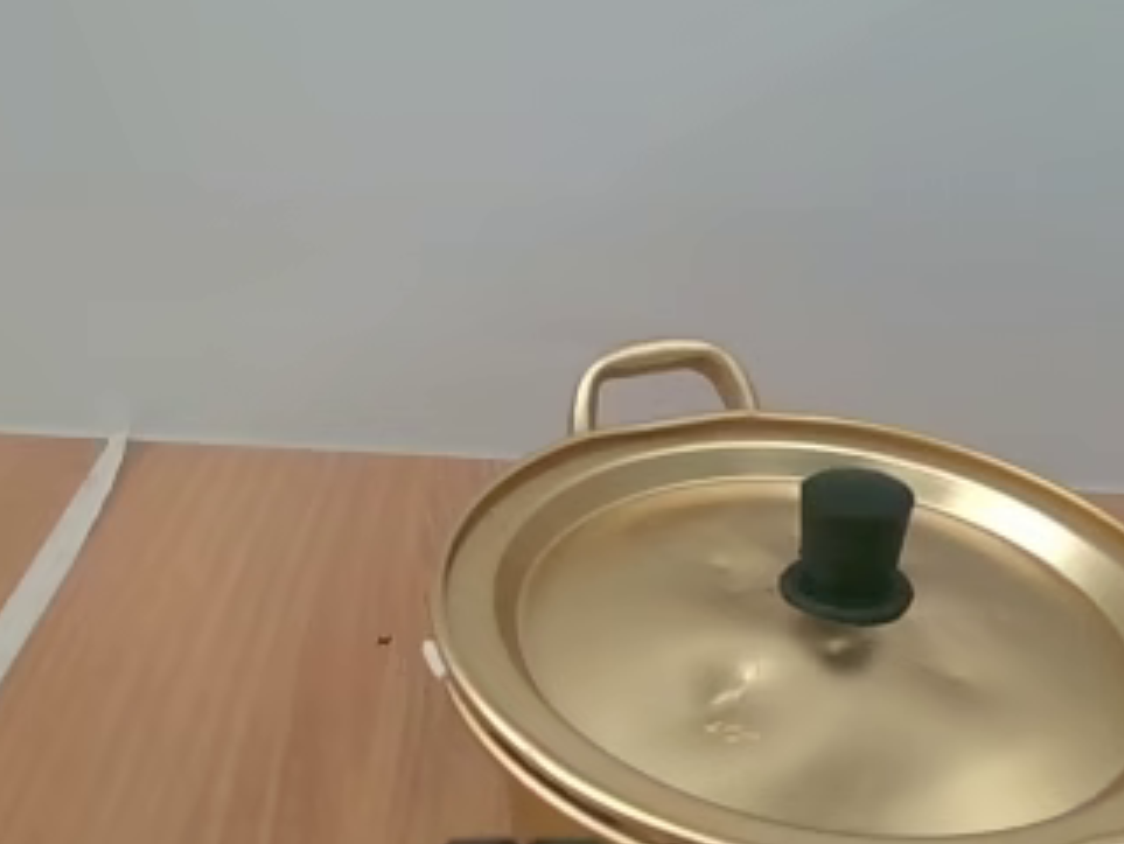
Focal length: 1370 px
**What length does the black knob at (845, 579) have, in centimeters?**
3.1 centimeters

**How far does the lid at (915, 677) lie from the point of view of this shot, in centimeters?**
27.1 centimeters

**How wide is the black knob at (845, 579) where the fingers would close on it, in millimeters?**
21 millimeters

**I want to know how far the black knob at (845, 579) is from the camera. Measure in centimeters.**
28.2 centimeters

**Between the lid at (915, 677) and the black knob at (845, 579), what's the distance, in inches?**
1.0 inches

